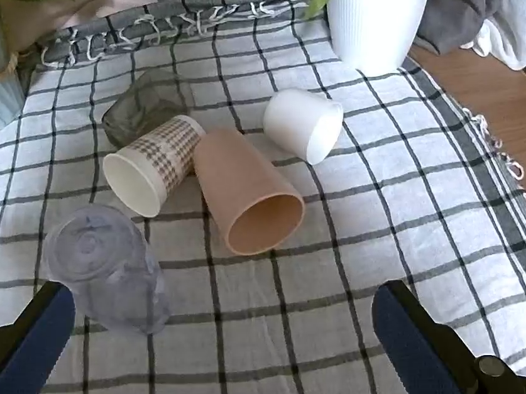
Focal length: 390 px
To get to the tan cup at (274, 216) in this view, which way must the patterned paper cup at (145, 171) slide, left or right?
right
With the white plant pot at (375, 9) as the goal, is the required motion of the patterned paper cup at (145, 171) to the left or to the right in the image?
right
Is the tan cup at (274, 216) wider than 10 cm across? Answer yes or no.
no
